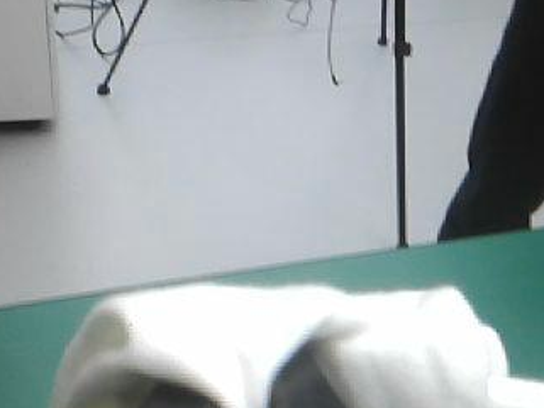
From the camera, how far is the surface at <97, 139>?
2.06 metres
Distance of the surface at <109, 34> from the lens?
2.39 metres
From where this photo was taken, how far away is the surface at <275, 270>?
0.72 metres
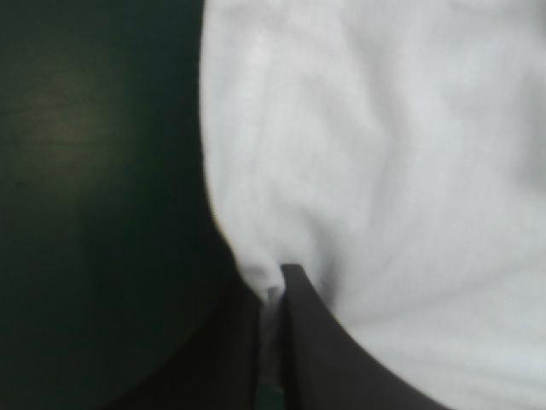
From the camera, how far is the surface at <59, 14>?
0.09 metres
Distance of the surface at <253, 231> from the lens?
0.11 metres
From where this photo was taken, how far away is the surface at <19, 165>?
0.10 metres
